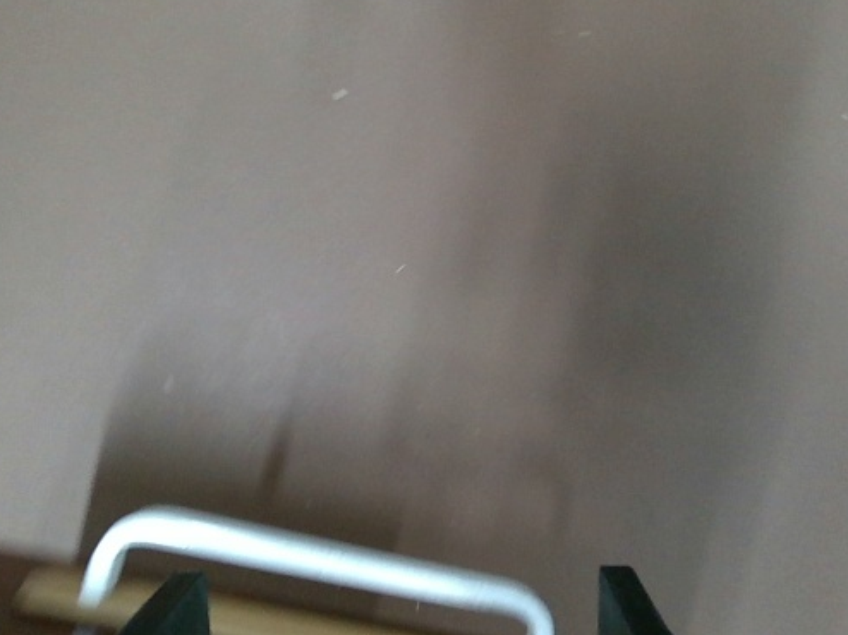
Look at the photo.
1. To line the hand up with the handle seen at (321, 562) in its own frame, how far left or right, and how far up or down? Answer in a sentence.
To center the handle seen at (321, 562) on the tool axis, the gripper moves 4.7 centimetres to the left and 5.1 centimetres down.
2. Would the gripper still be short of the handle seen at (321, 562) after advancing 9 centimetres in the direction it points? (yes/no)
yes
